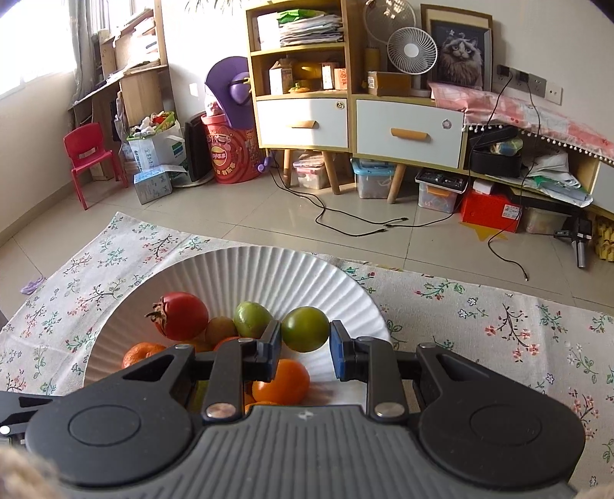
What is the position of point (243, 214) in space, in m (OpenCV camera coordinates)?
(-0.231, -0.177, 1.064)

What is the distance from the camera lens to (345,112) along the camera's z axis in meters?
0.868

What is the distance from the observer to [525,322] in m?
0.190

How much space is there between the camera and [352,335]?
0.176 meters

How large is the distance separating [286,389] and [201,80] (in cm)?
164.6

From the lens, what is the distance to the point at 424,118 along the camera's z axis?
76.5cm

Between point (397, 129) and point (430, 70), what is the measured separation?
30.8cm

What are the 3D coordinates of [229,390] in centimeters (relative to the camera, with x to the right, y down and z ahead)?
(-1.9, 3.2, 6.4)

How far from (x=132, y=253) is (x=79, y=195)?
1.583 metres

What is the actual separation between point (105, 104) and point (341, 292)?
213.0cm

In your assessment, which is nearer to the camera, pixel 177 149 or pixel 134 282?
pixel 134 282

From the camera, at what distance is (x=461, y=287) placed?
0.763 feet

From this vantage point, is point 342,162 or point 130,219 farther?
point 342,162

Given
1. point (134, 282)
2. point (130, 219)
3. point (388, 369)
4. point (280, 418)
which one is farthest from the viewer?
point (130, 219)

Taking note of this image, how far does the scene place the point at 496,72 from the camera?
71.3cm

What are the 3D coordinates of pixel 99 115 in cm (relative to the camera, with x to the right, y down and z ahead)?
(-145.7, -103.2, 144.3)

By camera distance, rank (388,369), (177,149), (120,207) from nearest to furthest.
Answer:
(388,369)
(120,207)
(177,149)

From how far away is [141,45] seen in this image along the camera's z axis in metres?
1.228

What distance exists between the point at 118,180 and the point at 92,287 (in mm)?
1842

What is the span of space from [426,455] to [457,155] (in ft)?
3.161

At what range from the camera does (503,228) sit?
84.6cm

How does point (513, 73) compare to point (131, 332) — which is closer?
point (131, 332)

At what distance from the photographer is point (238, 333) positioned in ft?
0.630
